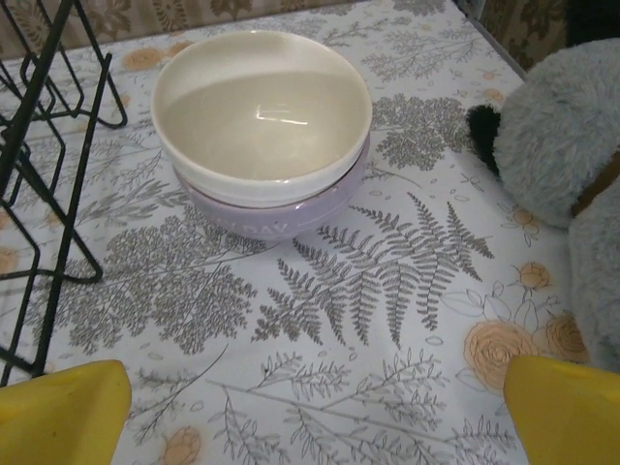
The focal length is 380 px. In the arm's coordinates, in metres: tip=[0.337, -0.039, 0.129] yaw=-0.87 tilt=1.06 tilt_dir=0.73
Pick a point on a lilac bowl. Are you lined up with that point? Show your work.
Lilac bowl: pixel (281, 214)
Spot straight below the gripper: (329, 439)
Gap right in the image ≈ -0.019 m
Gap up in the image ≈ 0.093 m
Image right, in the arm's axes = (cos(yaw), sin(yaw)) = (cos(-0.87), sin(-0.87)) = (0.645, -0.764)
Image up, in the arm's axes = (-sin(yaw), cos(yaw)) = (0.764, 0.645)
Move = gap right × image right + gap up × image up = -0.019 × (0.645, -0.764) + 0.093 × (0.764, 0.645) = (0.059, 0.075) m
Goal = tip + move = (0.337, -0.039) + (0.059, 0.075) = (0.396, 0.036) m
Distance to move = √(0.059² + 0.075²) = 0.095 m
Lined up (within 0.02 m)? 0.095 ≥ 0.02, so no
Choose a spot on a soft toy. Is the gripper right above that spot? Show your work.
Soft toy: pixel (572, 135)
Spot straight below the gripper: (329, 439)
Gap right in the image ≈ 0.137 m
Gap up in the image ≈ 0.129 m
Image right, in the arm's axes = (cos(yaw), sin(yaw)) = (cos(-0.87), sin(-0.87)) = (0.645, -0.764)
Image up, in the arm's axes = (-sin(yaw), cos(yaw)) = (0.764, 0.645)
Move = gap right × image right + gap up × image up = 0.137 × (0.645, -0.764) + 0.129 × (0.764, 0.645) = (0.187, -0.021) m
Goal = tip + move = (0.337, -0.039) + (0.187, -0.021) = (0.524, -0.060) m
Distance to move = √(0.187² + (-0.021)²) = 0.188 m
Lined up (within 0.02 m)? 0.188 ≥ 0.02, so no
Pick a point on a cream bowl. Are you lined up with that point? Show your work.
Cream bowl: pixel (259, 112)
Spot straight below the gripper: (329, 439)
Gap right in the image ≈ -0.036 m
Gap up in the image ≈ 0.179 m
Image right, in the arm's axes = (cos(yaw), sin(yaw)) = (cos(-0.87), sin(-0.87)) = (0.645, -0.764)
Image up, in the arm's axes = (-sin(yaw), cos(yaw)) = (0.764, 0.645)
Move = gap right × image right + gap up × image up = -0.036 × (0.645, -0.764) + 0.179 × (0.764, 0.645) = (0.114, 0.143) m
Goal = tip + move = (0.337, -0.039) + (0.114, 0.143) = (0.451, 0.104) m
Distance to move = √(0.114² + 0.143²) = 0.183 m
Lined up (within 0.02 m)? 0.183 ≥ 0.02, so no
